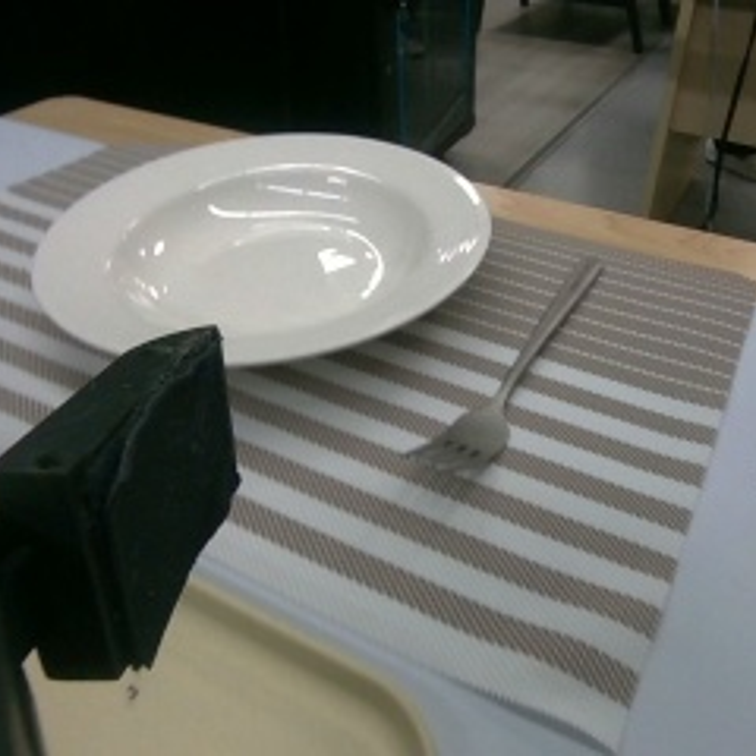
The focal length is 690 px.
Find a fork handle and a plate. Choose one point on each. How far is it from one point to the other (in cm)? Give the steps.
Fork handle: at (590, 266), depth ≈ 37.0 cm
Plate: at (294, 240), depth ≈ 37.6 cm
Difference in the image plane ≈ 16.2 cm
Depth difference = 37.6 - 37.0 = 0.6 cm
Straight-line distance = sqrt(difference in the image plane^2 + depth difference^2) = sqrt(16.2^2 + 0.6^2) = 16.2 cm
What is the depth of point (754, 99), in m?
1.32
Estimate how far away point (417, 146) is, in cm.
182.9
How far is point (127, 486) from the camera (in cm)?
7.1
